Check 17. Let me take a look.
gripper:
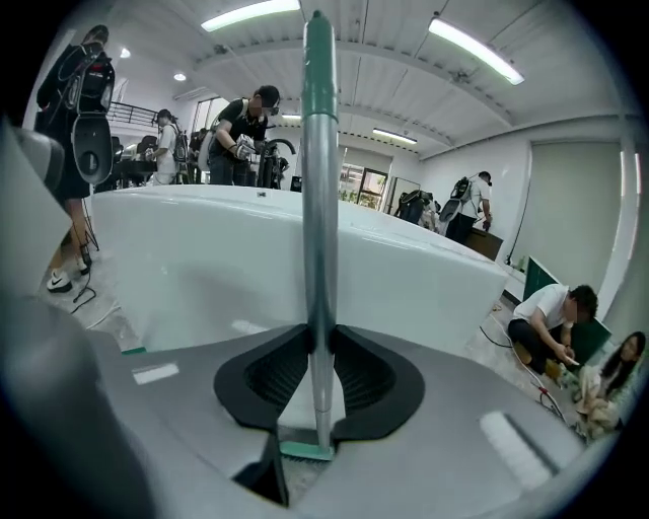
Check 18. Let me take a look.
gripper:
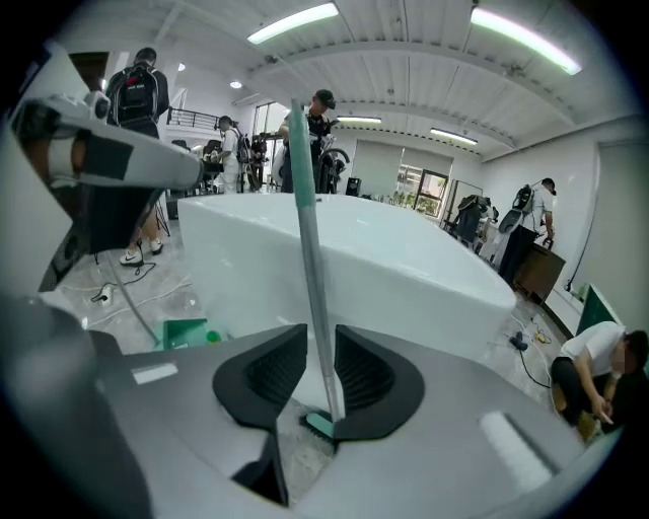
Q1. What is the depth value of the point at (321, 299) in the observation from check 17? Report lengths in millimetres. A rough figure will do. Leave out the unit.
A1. 81

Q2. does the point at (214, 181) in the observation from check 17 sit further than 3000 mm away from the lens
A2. No.

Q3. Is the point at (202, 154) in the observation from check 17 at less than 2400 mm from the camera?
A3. Yes.

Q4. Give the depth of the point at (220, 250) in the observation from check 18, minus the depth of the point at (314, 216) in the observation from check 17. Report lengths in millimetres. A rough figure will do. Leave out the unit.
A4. 194

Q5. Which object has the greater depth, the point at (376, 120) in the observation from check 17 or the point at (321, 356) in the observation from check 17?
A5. point at (376, 120) in the observation from check 17

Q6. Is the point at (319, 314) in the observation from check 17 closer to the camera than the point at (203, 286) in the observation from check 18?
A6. Yes.

